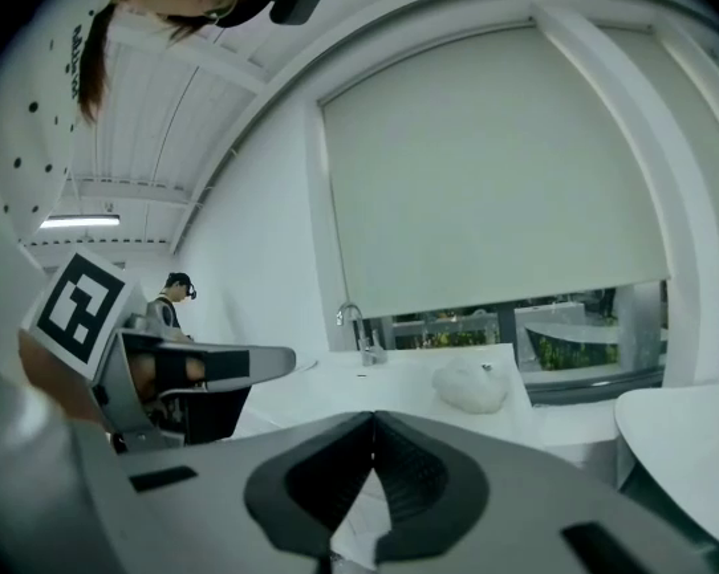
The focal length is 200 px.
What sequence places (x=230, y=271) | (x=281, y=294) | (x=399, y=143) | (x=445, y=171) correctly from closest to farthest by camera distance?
(x=445, y=171) → (x=399, y=143) → (x=281, y=294) → (x=230, y=271)

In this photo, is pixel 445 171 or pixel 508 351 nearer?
pixel 508 351

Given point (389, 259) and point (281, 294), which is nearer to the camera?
point (389, 259)

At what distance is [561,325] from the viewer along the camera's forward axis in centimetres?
92.4

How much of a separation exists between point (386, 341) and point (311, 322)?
1.972 ft

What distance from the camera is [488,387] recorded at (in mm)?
314

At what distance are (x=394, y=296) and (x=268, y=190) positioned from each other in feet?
3.55

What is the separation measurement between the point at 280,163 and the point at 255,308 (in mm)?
976

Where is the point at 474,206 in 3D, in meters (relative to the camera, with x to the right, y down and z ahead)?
(0.463, -0.344, 0.729)

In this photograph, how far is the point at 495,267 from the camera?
0.69 metres

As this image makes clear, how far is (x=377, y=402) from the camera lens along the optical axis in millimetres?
473

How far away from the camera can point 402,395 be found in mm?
477

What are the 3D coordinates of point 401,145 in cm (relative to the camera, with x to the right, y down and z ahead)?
(19.7, -72.4, 90.3)

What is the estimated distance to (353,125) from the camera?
3.500ft

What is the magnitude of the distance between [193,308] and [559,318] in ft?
12.99

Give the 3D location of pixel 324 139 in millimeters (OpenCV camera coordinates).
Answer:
(-244, -979, 1192)

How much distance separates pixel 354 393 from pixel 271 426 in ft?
0.87

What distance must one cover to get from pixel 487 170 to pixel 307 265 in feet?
3.08

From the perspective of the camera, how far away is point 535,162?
577 millimetres

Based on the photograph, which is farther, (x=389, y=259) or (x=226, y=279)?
(x=226, y=279)

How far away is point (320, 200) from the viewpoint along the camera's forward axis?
3.562ft

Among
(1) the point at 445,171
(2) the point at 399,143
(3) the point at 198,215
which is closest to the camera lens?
(1) the point at 445,171

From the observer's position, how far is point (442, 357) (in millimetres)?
615
